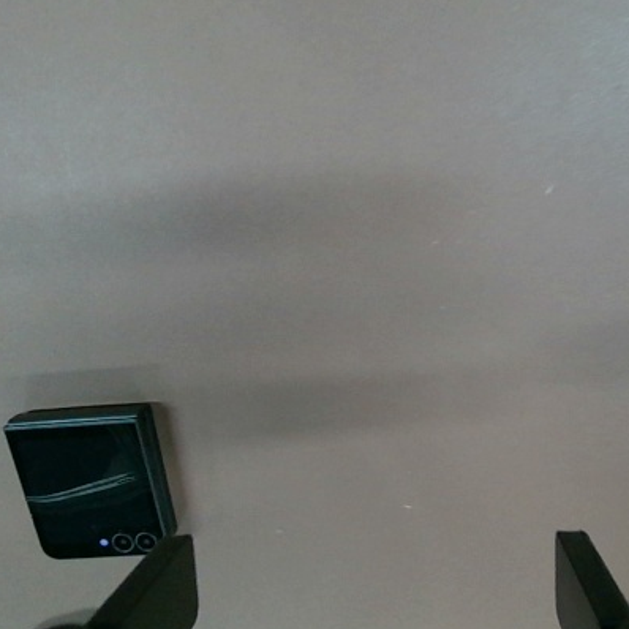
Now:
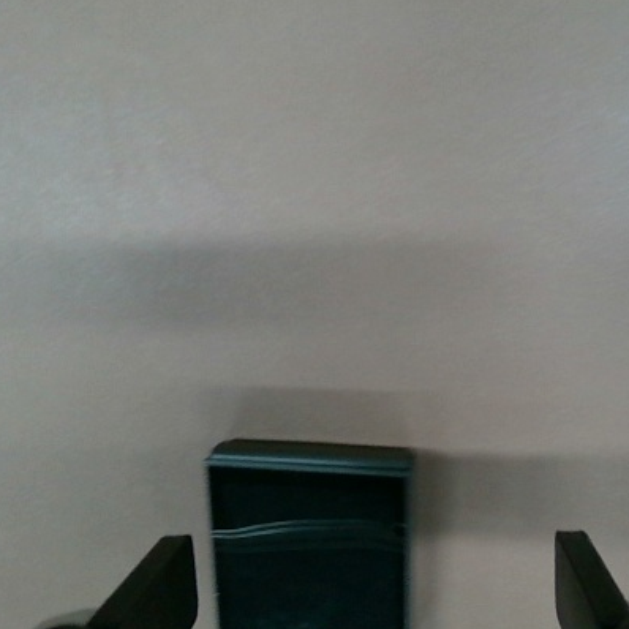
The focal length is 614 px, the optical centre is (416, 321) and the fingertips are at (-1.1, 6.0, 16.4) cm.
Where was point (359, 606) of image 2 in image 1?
[127, 509]
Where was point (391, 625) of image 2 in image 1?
[150, 519]
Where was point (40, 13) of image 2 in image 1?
out of view
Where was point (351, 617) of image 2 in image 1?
[123, 517]
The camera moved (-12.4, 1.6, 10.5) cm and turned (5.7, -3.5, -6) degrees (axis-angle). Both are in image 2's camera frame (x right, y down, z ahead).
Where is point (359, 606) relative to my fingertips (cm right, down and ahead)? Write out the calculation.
Match in image 1: (127, 509)
Lens distortion: small
With the camera's turn undone = (127, 509) rotated by (-5.7, 3.5, 6) degrees = (142, 542)
Disparity in x = 142 - 359 = -217 px
Pixels from centre = 142 - 416 = -274 px
Depth = (focal length * move right - pixels from centre * move ahead) / disparity = (614 * (-12.4) - (-274) * 10.5) / (-217) = (-7613.6 - (-2877)) / (-217) = -4736.6 / (-217) = 21.8 cm
Right of the camera = (x - centre x) * depth / focal length = (359 - 416) * 21.8 / 614 = -2.0 cm
Down from the camera = (y - centre y) * depth / focal length = (606 - 321) * 21.8 / 614 = 10.1 cm
From the fingertips = (right, down, depth) - fingertips = (-2.0, 10.1, 21.8) - (-1.1, 6.0, 16.4) = (-0.9, 4.1, 5.4) cm
Would closing now pinch that exact spot? no
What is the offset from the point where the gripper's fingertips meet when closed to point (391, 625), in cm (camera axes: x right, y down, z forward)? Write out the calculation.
Match in image 1: (150, 519)
Lens distortion: small
With the camera's turn undone = (150, 519) rotated by (-5.7, 3.5, 6) degrees = (163, 555)
Disparity in x = 163 - 391 = -228 px
Pixels from centre = 163 - 416 = -253 px
Depth = (focal length * move right - pixels from centre * move ahead) / disparity = (614 * (-12.4) - (-253) * 10.5) / (-228) = (-7613.6 - (-2656.5)) / (-228) = -4957.1 / (-228) = 21.7 cm
Right of the camera = (x - centre x) * depth / focal length = (391 - 416) * 21.7 / 614 = -0.9 cm
Down from the camera = (y - centre y) * depth / focal length = (625 - 321) * 21.7 / 614 = 10.7 cm
From the fingertips = (right, down, depth) - fingertips = (-0.9, 10.7, 21.7) - (-1.1, 6.0, 16.4) = (0.2, 4.7, 5.3) cm
Would closing now pinch that exact spot? no
